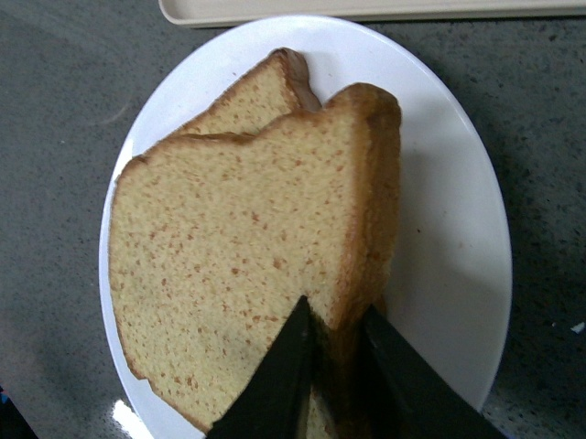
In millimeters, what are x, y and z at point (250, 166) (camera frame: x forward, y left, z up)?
(114, 13, 18)

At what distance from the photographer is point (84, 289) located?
1.001ft

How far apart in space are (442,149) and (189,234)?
100 mm

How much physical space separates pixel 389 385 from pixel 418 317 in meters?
0.076

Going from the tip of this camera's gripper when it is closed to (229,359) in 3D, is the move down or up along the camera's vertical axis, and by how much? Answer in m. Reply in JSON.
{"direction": "down", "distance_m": 0.024}

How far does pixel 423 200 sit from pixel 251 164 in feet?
0.222

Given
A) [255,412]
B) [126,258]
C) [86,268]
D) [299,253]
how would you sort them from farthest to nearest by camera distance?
[86,268], [126,258], [299,253], [255,412]

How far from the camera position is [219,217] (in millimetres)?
125

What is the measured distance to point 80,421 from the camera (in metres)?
0.300

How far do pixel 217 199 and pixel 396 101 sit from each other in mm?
67

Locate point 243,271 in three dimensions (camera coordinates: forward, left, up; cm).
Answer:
(11.7, 1.6, -1.5)

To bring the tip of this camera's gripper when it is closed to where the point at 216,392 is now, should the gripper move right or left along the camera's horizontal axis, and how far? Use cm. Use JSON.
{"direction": "left", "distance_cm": 3.6}

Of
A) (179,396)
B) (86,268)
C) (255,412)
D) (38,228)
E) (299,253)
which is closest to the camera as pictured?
(255,412)

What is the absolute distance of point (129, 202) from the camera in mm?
164

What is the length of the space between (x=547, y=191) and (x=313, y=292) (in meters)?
0.097

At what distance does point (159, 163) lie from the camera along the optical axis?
14.9cm

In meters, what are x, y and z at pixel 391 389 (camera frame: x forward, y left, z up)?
(0.066, -0.018, -0.030)

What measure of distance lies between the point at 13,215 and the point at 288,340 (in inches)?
17.47

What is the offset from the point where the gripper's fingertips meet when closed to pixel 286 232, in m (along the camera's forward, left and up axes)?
(0.001, 0.010, 0.020)

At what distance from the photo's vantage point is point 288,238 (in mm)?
101

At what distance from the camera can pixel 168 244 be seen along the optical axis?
146 mm

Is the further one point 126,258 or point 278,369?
point 126,258

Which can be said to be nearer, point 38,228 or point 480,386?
point 480,386

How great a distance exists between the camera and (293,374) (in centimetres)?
6.9

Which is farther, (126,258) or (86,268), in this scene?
(86,268)

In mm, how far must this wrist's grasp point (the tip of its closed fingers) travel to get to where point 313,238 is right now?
20

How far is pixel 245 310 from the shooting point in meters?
0.117
